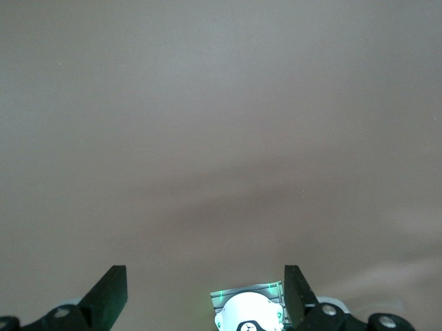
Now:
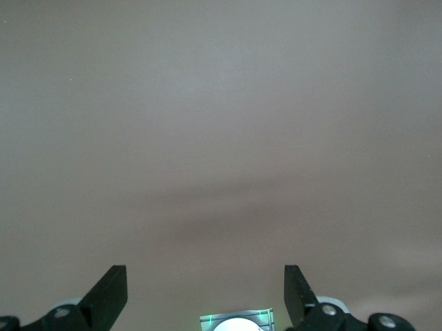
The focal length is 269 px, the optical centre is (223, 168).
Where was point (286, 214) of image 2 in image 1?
[289, 188]
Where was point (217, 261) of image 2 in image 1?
[224, 238]
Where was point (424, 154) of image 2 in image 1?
[430, 118]
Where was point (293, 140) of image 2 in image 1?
[293, 112]
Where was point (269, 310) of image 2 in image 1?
[278, 283]
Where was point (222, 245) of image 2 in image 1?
[227, 223]
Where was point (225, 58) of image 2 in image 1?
[218, 30]
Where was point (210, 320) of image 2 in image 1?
[221, 295]
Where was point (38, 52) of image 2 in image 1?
[24, 38]
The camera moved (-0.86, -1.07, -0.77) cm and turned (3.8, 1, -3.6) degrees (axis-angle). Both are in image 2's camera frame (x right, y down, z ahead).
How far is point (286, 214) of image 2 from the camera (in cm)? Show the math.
In image 1: (289, 188)
Lens distortion: small
Corrected for the turn = (289, 188) rotated by (-3.8, -1, 3.6) degrees = (283, 210)
Parallax in y = 210 − 214 = -4 px, too small to triangulate
Depth by eye ≈ 65.7 cm
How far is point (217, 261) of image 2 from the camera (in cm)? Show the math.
In image 1: (224, 238)
Lens distortion: small
Corrected for the turn = (224, 238) rotated by (-3.8, -1, 3.6) degrees = (214, 257)
Parallax in y = 257 − 261 = -4 px, too small to triangulate
Depth by eye ≈ 67.9 cm
